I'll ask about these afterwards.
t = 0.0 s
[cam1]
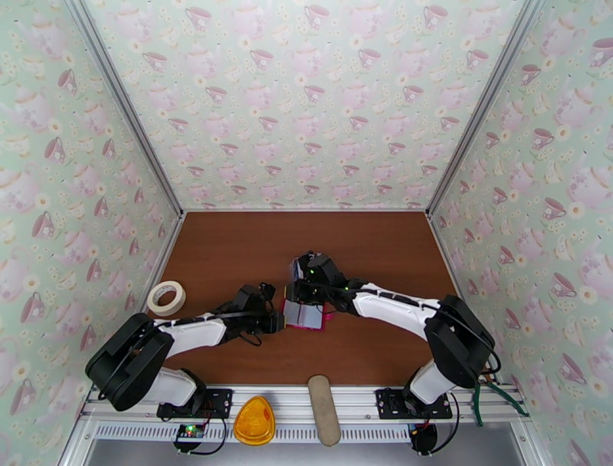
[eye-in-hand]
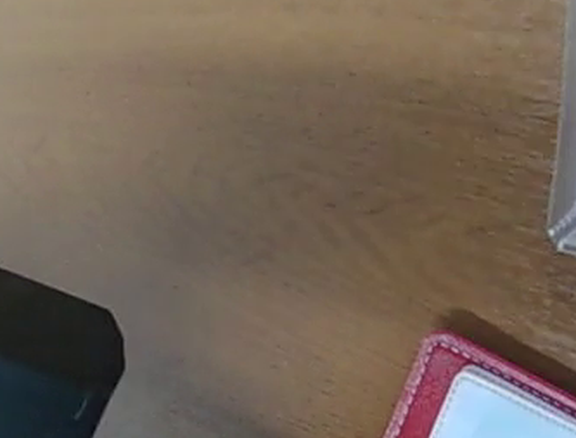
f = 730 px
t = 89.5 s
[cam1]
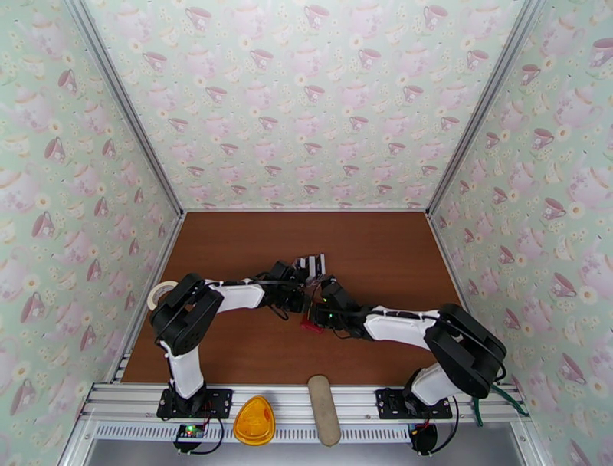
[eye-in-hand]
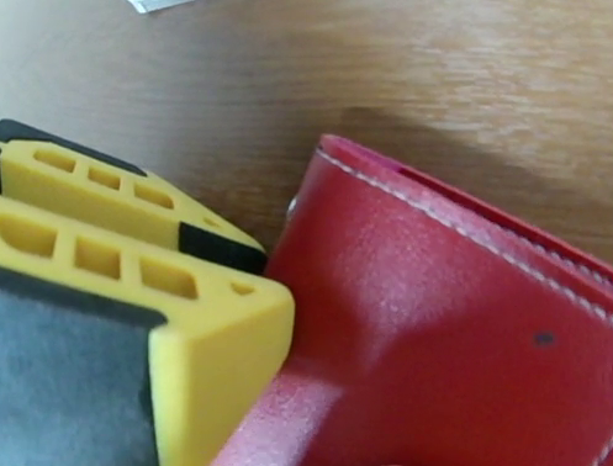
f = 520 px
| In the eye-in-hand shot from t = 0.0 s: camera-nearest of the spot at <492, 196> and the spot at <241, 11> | spot at <492, 196> |
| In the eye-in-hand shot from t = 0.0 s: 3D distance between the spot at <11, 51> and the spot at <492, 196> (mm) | 244 |
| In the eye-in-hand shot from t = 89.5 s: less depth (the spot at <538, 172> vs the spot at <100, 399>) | spot at <100, 399> |
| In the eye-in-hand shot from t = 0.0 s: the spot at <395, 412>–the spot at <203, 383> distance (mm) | 70 |
